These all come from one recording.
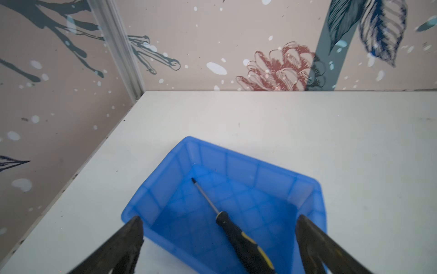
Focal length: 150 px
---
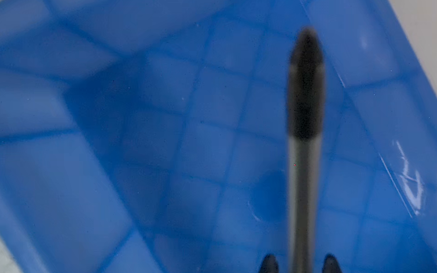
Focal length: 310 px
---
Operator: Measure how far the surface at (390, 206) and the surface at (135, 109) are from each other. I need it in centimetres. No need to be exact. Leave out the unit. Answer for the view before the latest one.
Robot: 54
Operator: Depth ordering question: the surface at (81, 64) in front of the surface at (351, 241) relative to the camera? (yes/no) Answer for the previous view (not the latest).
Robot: No.
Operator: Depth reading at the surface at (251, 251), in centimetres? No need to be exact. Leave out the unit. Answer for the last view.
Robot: 16
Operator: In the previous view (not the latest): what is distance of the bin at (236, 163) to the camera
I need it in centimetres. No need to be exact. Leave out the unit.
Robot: 23
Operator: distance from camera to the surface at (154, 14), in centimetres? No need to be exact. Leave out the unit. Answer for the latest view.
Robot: 12
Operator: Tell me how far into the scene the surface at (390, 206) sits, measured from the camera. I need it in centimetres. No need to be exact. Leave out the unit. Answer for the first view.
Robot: 22
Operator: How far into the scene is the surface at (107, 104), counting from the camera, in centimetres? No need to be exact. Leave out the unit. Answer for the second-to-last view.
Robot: 43
